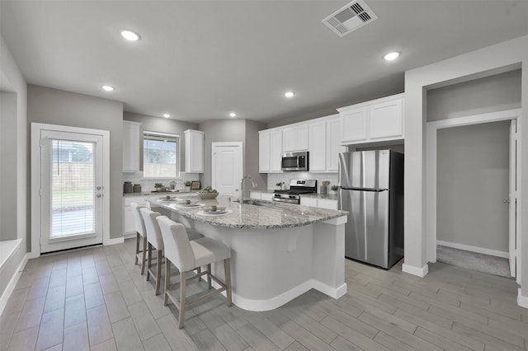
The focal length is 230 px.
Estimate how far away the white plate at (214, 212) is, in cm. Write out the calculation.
Endpoints: (196, 212), (231, 213)
Physical span ≈ 35.0 cm
Span in pixels = √((231 - 196)² + (213 - 212)²) = 35 px
Depth = focal length · physical span / span in pixels = 230 · 35.0 / 35 = 230.0 cm
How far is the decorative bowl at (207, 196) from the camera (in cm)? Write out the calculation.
Endpoints: (198, 196), (218, 196)
Physical span ≈ 29.8 cm
Span in pixels = 218 - 198 = 20 px
Depth = focal length · physical span / span in pixels = 230 · 29.8 / 20 = 342.7 cm
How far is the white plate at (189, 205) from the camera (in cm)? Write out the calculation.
Endpoints: (175, 205), (205, 205)
Physical span ≈ 36.7 cm
Span in pixels = 205 - 175 = 30 px
Depth = focal length · physical span / span in pixels = 230 · 36.7 / 30 = 281.4 cm
